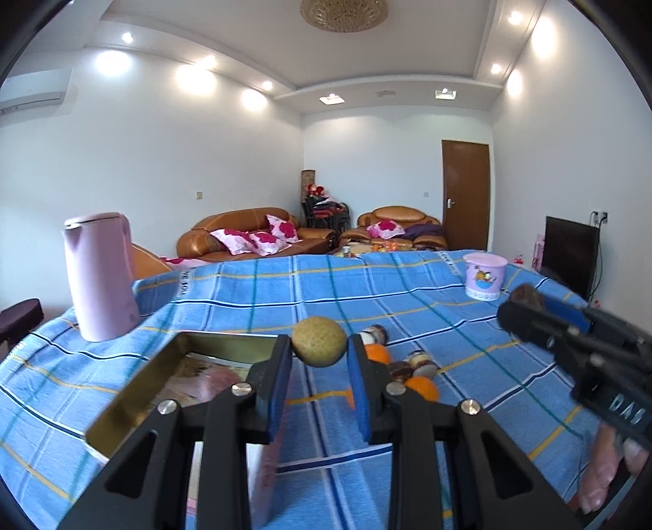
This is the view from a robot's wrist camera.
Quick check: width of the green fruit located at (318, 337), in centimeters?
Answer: 2.6cm
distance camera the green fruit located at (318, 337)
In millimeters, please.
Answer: 112mm
